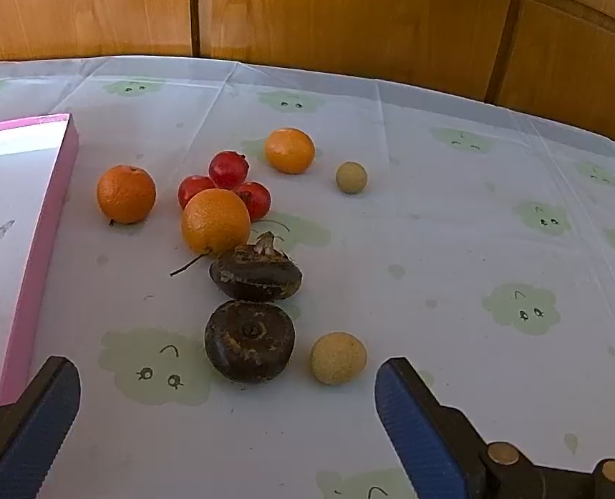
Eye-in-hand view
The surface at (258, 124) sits 38.6 centimeters from the camera.
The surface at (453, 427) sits 8.4 centimeters from the camera.
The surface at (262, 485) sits 17.1 centimeters from the camera.
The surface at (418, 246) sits 29.8 centimeters from the camera.
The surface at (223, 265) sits 22.7 centimeters from the camera.
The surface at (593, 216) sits 36.5 centimeters from the camera.
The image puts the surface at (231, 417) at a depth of 19.2 centimeters.
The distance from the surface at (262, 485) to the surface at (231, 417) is 3.6 centimeters.
